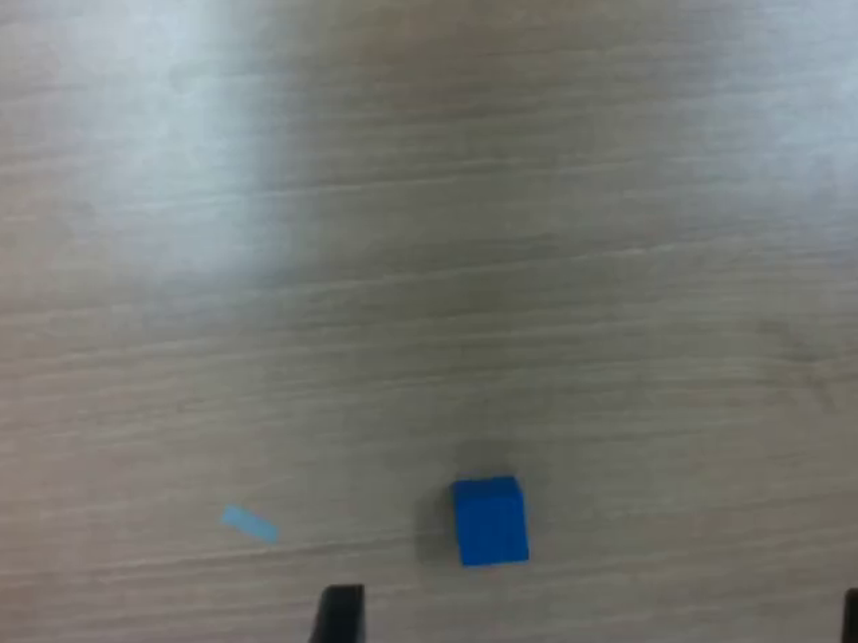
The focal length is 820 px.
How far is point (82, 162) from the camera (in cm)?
31.4
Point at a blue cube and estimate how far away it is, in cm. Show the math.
Pixel: (489, 505)
Edges: (486, 480), (495, 563)
Size in pixels = sqrt((495 - 486)^2 + (563 - 480)^2) = 83 px
Real size: about 3.1 cm
Distance from the camera = focal length * real size / size in pixels = 820 * 3.1 / 83 = 30.6 cm
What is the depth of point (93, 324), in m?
0.319
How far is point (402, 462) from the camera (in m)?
0.326
